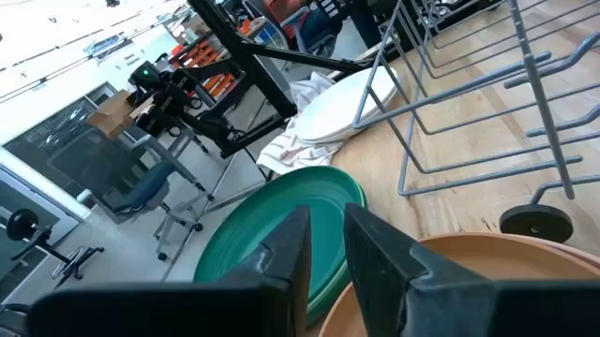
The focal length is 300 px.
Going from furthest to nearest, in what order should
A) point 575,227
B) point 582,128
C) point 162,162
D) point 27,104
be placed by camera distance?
point 27,104, point 162,162, point 582,128, point 575,227

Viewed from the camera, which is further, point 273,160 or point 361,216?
point 273,160

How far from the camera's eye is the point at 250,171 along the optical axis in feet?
10.153

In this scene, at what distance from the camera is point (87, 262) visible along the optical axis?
3.907m

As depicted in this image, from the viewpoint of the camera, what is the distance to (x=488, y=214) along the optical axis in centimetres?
28.3

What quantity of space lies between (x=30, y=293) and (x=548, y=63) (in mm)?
5087

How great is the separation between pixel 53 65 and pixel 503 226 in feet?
17.640

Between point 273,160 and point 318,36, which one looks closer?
point 273,160

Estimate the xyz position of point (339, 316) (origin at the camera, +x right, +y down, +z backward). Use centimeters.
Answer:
(3.5, 12.9, -26.1)

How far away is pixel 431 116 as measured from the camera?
0.453 m

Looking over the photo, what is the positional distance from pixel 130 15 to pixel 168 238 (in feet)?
12.514

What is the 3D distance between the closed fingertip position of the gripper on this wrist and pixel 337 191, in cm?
31.9

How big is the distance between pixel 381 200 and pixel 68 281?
14.869ft

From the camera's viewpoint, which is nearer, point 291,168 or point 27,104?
point 291,168

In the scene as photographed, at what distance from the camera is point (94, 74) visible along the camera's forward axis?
4.332 meters

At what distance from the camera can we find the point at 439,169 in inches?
14.24

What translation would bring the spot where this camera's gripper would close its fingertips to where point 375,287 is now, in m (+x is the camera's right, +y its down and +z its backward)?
(0.009, 0.013, 0.030)

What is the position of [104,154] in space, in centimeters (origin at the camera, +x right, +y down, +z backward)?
(-194.8, -12.9, -300.3)

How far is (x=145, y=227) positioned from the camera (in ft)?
11.741

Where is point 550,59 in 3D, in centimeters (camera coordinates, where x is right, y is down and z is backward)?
(32.0, -13.8, -38.3)

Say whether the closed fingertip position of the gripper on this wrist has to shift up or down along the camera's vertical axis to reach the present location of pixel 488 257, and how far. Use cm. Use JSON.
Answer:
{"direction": "down", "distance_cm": 4.5}

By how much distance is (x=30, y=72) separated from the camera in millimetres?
3913

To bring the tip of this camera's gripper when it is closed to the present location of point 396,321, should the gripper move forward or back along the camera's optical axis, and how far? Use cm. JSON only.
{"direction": "back", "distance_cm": 4.1}

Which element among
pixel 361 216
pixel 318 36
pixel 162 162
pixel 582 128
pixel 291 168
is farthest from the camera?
pixel 162 162

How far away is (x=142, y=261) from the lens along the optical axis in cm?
289.7

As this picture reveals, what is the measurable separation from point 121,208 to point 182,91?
2.238 m

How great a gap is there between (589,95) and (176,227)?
334.0cm
